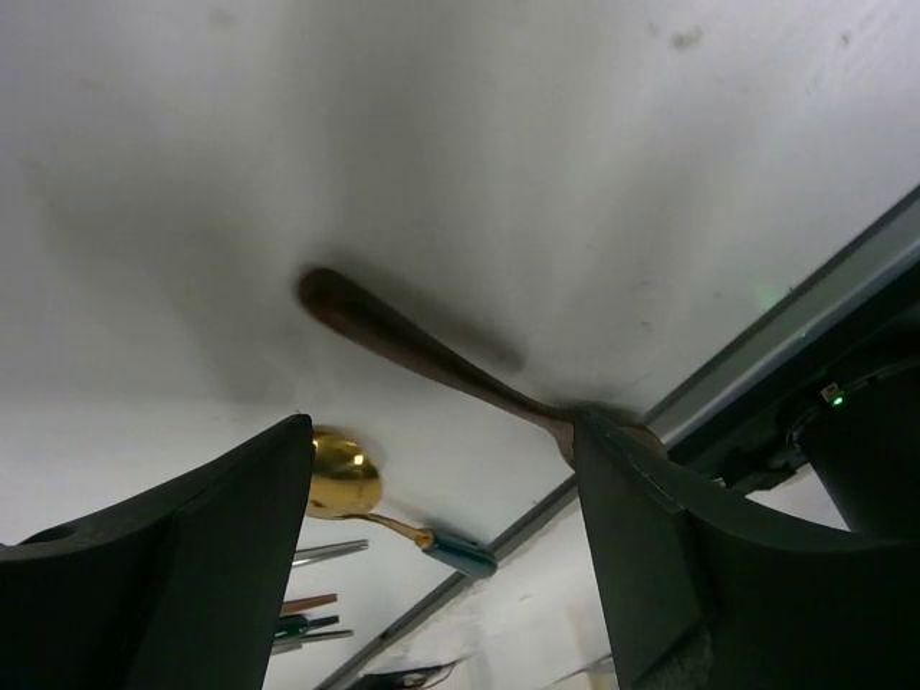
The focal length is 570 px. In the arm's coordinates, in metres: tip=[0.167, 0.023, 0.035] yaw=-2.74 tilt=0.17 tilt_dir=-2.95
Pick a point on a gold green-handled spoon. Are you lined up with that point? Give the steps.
Gold green-handled spoon: pixel (347, 488)
Where the gripper would land: (434, 372)
Gap right in the image: about -0.033 m
Gap up in the image: about -0.046 m
Image right, in the arm's axes = (cos(yaw), sin(yaw)) = (cos(-2.74), sin(-2.74)) = (-0.920, -0.391)
Image up, in the arm's axes = (-sin(yaw), cos(yaw)) = (0.391, -0.920)
Move = gap right * image right + gap up * image up = -0.033 * (-0.920, -0.391) + (-0.046) * (0.391, -0.920) = (0.012, 0.055) m
Target = tip + move = (0.167, 0.023) + (0.012, 0.055) = (0.179, 0.078) m
Length of the move = sqrt(0.012^2 + 0.055^2) = 0.056 m
Lined up (within 0.02 m)? 0.056 >= 0.02, so no
